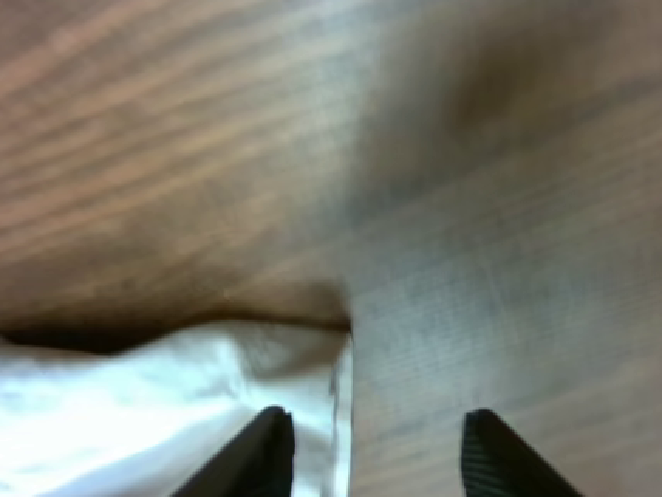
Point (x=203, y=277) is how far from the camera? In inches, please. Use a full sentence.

The distance from the camera to point (x=203, y=277) is 6.8 in.

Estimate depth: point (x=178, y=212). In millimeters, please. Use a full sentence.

The estimated depth of point (x=178, y=212) from the camera is 164 mm.

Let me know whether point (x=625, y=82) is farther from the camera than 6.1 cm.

yep

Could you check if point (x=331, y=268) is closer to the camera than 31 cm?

yep

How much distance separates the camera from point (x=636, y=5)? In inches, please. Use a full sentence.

The estimated depth of point (x=636, y=5) from the camera is 4.6 in.

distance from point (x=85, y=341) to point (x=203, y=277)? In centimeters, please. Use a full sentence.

The distance separating point (x=85, y=341) and point (x=203, y=277) is roughly 5.8 cm.

